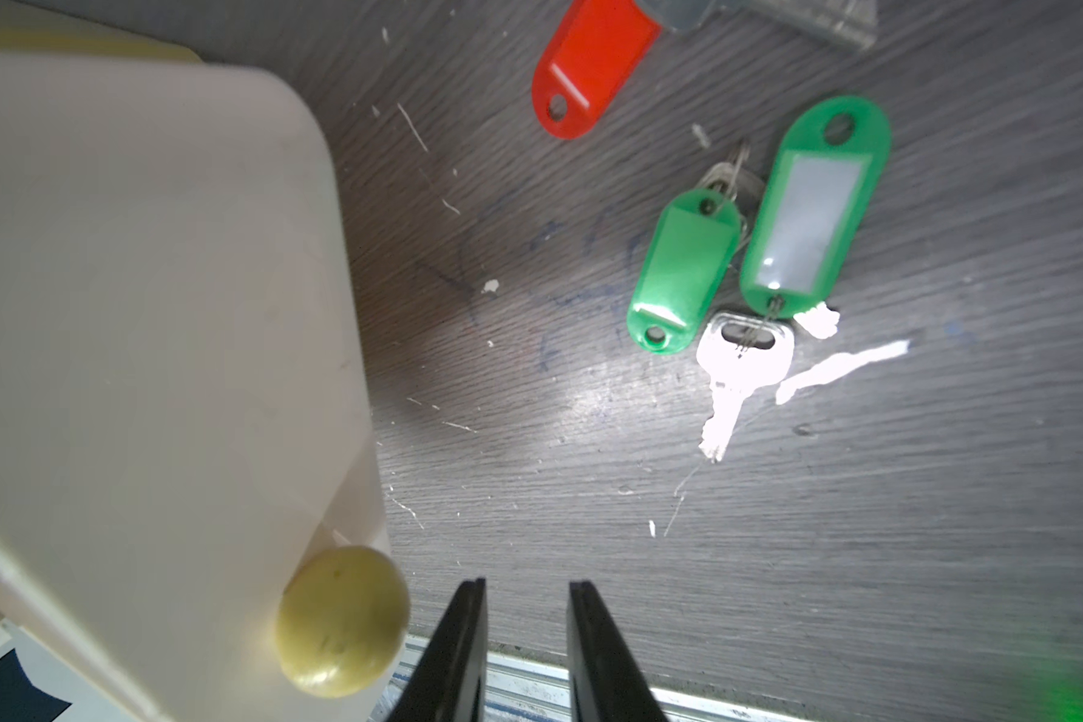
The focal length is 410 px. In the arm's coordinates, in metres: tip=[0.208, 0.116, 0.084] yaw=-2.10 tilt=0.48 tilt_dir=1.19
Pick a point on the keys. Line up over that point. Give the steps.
Keys: pixel (739, 359)
Going straight down, the gripper lands at: (633, 414)
Error right in the image ≈ 0.030 m
Error up in the image ≈ 0.030 m
Image right, in the arm's axes = (cos(yaw), sin(yaw)) = (cos(-2.10), sin(-2.10)) = (-0.505, -0.863)
Image up, in the arm's axes = (-sin(yaw), cos(yaw)) = (0.863, -0.505)
Move = error right × image right + error up × image up = 0.030 × (-0.505, -0.863) + 0.030 × (0.863, -0.505) = (0.011, -0.041) m
Target = tip + move = (0.208, 0.116) + (0.011, -0.041) = (0.219, 0.075) m
Distance to move = √(0.011² + (-0.041)²) = 0.042 m
Already lined up (within 0.02 m)? 0.042 ≥ 0.02, so no
